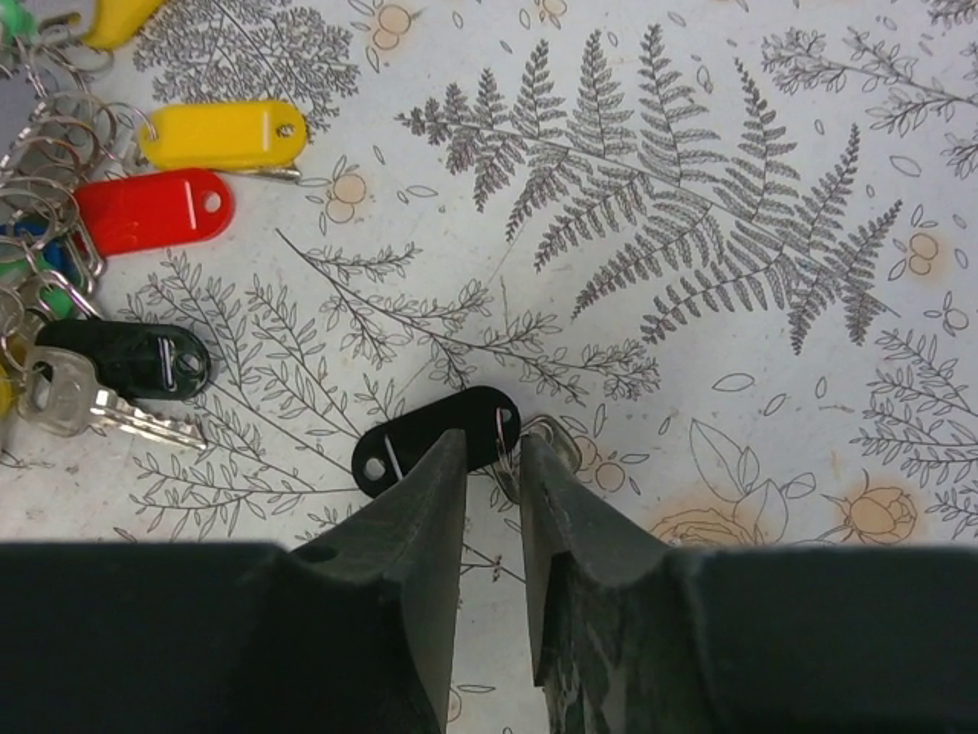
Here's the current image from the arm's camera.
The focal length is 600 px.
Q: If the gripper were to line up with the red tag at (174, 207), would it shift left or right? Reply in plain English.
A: In this image, the red tag at (174, 207) sits on the gripper's left.
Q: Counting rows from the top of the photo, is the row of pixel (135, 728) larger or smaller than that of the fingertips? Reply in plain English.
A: The row number is larger for pixel (135, 728).
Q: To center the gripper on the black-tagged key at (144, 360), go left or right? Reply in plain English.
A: From the hand's current position, the black-tagged key at (144, 360) is to the left.
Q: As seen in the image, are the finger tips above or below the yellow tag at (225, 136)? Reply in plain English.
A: The finger tips appear below the yellow tag at (225, 136) in the image.
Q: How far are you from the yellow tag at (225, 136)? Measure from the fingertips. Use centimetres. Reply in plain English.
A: Measured from the fingertips, the yellow tag at (225, 136) is 12.3 cm away.
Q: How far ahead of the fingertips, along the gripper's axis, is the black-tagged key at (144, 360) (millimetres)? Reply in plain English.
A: The forward offset of the black-tagged key at (144, 360) from the gripper's fingertips along the tool axis is 26 mm.
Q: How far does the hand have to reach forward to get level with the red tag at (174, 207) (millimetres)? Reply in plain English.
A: In the gripper's forward direction, the gap from the tips to the red tag at (174, 207) measures 67 mm.
